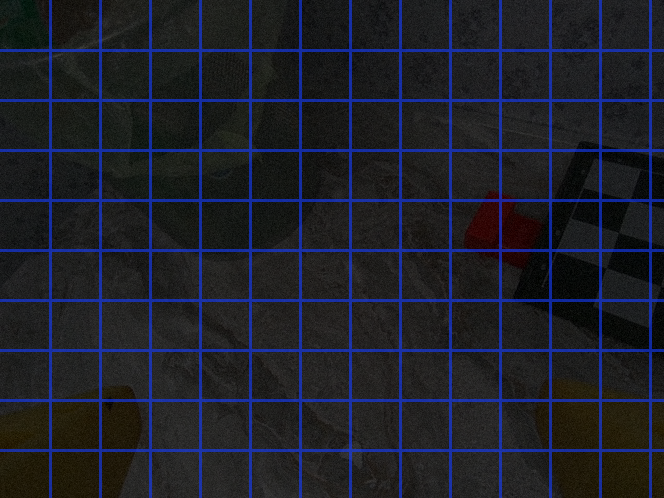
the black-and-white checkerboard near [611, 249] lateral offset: Right by 24.4 centimetres.
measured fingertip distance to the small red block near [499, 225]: 35.3 centimetres.
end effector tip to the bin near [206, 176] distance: 29.9 centimetres.
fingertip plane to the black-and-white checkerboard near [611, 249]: 24.8 centimetres.
